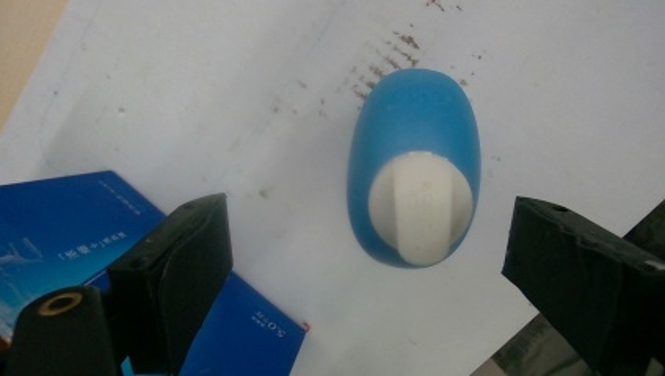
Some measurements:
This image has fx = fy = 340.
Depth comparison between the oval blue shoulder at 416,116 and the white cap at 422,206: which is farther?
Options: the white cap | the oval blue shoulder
the oval blue shoulder
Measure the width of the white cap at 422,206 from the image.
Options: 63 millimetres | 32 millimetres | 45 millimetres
32 millimetres
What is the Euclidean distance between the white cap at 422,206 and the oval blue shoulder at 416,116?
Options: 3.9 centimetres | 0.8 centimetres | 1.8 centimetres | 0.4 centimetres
3.9 centimetres
